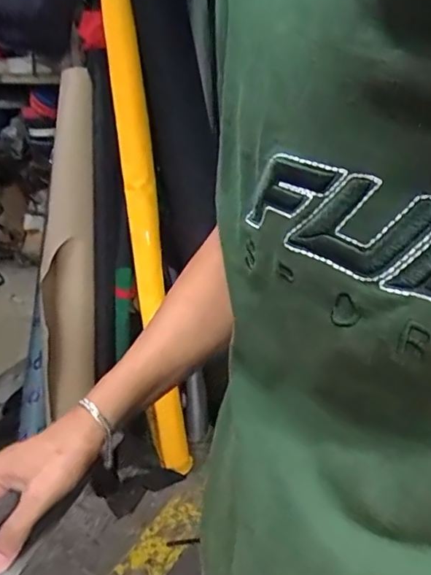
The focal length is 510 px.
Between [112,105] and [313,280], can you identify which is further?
[112,105]

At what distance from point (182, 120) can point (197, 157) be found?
0.440 ft

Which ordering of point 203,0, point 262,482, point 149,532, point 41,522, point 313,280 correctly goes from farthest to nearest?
1. point 203,0
2. point 149,532
3. point 41,522
4. point 262,482
5. point 313,280

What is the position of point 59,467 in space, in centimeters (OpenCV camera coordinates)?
(-12.9, 14.8, 43.1)

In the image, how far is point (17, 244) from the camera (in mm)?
2334

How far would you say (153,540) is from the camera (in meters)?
1.46

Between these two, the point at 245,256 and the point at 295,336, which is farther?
the point at 245,256

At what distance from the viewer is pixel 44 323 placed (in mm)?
1568

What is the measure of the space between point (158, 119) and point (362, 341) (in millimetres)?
1590

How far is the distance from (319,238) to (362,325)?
4.2 cm

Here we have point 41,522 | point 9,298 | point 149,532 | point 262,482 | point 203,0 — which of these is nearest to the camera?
point 262,482

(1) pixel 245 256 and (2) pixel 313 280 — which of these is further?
(1) pixel 245 256

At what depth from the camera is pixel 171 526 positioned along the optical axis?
1.49 metres

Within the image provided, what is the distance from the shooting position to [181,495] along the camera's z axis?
1.58 meters

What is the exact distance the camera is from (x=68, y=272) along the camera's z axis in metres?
1.60

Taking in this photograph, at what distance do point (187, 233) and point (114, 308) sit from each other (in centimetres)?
34.6

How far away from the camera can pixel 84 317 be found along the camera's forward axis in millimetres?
1650

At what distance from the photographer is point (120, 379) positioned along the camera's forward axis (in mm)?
472

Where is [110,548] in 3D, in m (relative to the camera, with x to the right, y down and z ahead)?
(-0.292, 0.725, 1.456)

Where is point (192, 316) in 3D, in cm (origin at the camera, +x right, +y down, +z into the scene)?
(-2.2, 2.7, 47.8)

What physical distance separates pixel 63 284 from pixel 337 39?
4.883 ft

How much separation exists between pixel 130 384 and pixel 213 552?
0.20 metres

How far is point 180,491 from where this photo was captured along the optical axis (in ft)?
5.20
